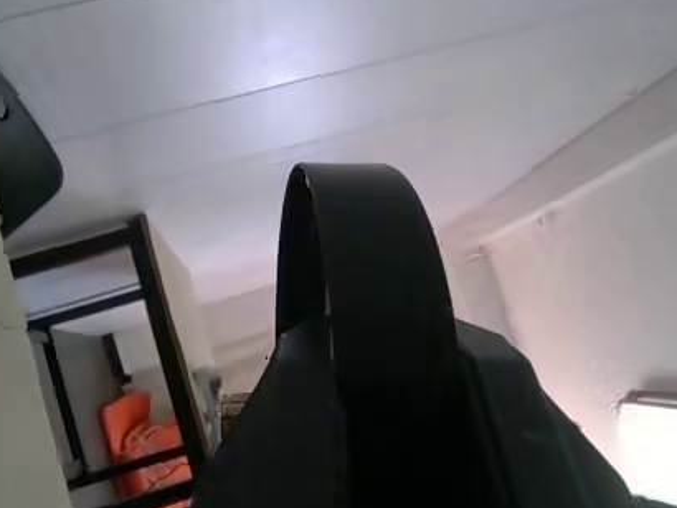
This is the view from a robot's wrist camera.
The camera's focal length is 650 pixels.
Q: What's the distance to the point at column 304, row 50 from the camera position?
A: about 107.2cm
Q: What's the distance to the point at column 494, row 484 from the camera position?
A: about 6.2cm
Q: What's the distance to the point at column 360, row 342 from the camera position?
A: about 7.8cm
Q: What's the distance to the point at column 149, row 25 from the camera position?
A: about 87.5cm
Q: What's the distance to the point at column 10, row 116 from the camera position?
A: about 91.4cm
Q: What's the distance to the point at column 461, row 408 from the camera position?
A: about 7.4cm
